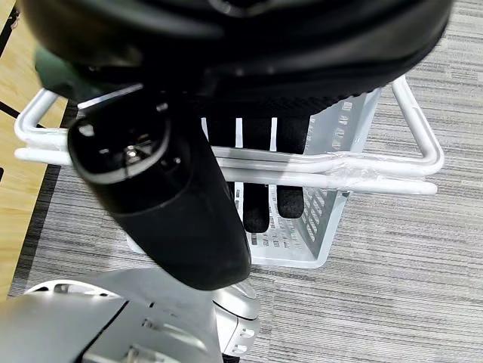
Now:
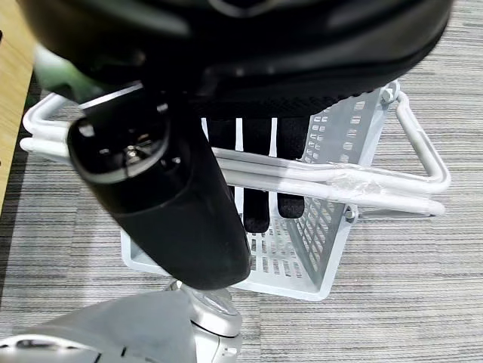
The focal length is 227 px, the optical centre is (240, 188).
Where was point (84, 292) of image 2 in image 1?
[111, 262]
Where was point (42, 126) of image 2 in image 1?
moved
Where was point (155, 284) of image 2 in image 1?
hidden
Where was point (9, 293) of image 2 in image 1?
[42, 254]
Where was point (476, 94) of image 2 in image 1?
out of view
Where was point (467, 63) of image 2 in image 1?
out of view
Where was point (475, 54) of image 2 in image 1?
out of view
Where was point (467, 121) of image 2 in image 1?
out of view
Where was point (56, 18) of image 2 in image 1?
on the gripper
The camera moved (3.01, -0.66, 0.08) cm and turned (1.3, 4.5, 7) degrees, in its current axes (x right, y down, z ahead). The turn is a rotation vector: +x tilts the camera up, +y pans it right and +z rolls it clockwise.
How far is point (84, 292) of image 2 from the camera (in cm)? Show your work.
Match in image 1: (111, 262)
Lens distortion: small
With the camera's turn undone = (111, 262) rotated by (-1.3, -4.5, -7) degrees = (96, 289)
Parallax in x = 96 - 84 = 12 px
Pixels from centre = 96 - 240 = -144 px
Depth = (focal length · move right - pixels from centre · move ahead) / parallax = (227 · 3.01 - (-144) · 0.08) / 12 = (683.27 - (-11.52)) / 12 = 694.79 / 12 = 57.9 cm
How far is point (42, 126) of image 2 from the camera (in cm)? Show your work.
Match in image 1: it moved, so can't triangulate
Depth ≈ 12.7 cm
